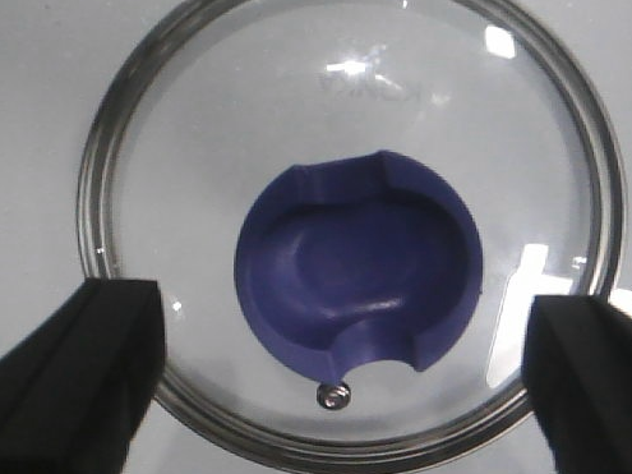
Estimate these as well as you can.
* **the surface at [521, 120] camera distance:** 199 millimetres
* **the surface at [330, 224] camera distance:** 162 millimetres
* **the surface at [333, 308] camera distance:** 166 millimetres
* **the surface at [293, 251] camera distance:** 163 millimetres
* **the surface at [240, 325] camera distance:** 221 millimetres
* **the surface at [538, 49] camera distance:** 191 millimetres
